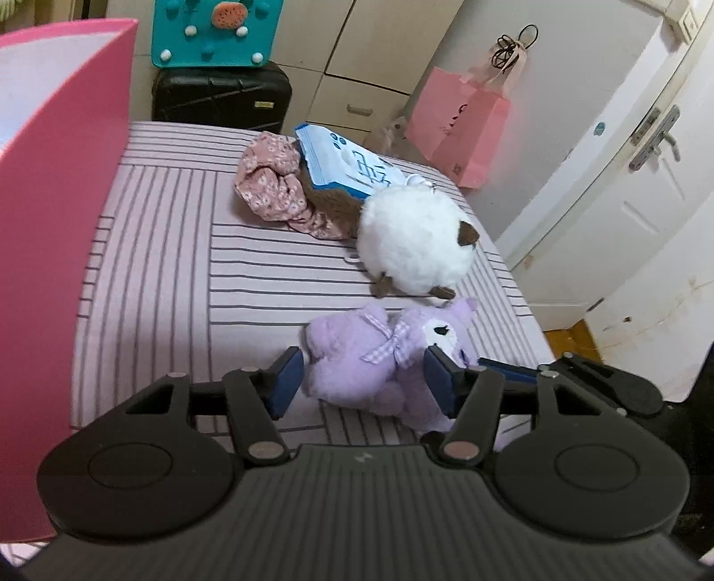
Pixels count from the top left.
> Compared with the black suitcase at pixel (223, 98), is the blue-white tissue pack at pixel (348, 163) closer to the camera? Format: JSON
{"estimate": true}
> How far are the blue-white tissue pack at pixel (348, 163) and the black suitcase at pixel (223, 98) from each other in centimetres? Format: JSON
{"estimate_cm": 61}
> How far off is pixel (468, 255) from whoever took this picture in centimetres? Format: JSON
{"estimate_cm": 22}
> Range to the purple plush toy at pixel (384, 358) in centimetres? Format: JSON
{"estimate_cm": 16}
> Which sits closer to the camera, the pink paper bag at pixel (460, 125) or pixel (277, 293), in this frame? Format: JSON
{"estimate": "pixel (277, 293)"}
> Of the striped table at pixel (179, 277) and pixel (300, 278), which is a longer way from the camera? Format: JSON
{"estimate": "pixel (300, 278)"}
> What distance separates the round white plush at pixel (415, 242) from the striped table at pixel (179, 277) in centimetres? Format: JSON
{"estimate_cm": 14}
